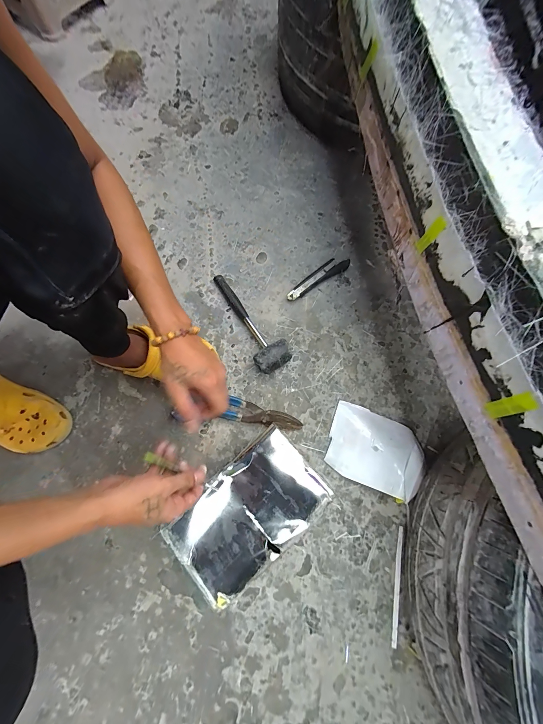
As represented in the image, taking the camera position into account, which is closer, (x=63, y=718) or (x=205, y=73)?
(x=63, y=718)

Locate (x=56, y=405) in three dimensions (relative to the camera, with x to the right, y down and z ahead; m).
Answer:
(-0.425, 0.085, 0.558)

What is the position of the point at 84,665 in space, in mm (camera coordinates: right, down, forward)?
(-310, 503, 468)

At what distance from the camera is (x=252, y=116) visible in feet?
2.57

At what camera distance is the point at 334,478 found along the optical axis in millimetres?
549

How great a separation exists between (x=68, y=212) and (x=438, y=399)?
0.66m

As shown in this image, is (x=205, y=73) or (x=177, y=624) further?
(x=205, y=73)

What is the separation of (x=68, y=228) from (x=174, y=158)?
69.6cm

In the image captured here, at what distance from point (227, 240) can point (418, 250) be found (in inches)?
17.30

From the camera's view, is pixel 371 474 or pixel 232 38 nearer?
pixel 371 474

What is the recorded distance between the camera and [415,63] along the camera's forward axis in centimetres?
39.5

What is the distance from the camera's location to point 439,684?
39.2 cm

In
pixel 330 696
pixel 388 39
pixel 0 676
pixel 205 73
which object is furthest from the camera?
pixel 205 73

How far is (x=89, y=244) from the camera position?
24.0 cm

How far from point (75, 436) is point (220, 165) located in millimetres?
738

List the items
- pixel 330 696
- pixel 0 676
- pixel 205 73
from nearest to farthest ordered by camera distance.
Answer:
pixel 0 676
pixel 330 696
pixel 205 73

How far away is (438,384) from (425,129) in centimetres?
45.2

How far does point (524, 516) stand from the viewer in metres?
0.30

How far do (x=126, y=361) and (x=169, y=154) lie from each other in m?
0.59

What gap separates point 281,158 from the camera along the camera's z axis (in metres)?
0.75

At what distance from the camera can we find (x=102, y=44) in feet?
2.80

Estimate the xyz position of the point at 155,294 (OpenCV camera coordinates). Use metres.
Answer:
(-0.157, -0.091, 0.383)

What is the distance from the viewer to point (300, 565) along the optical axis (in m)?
0.51
